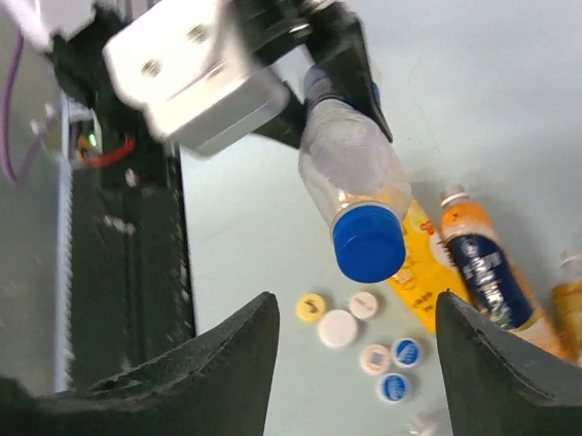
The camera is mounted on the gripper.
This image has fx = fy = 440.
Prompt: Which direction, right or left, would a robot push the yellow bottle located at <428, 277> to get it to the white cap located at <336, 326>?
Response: left

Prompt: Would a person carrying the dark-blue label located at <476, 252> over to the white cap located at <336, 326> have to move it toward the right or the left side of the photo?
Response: left

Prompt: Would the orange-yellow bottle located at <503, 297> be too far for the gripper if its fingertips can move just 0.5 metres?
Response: no

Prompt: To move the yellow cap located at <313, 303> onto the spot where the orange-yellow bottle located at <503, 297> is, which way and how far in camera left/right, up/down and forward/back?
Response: right: 0.186 metres, up: 0.010 metres, back: 0.035 metres

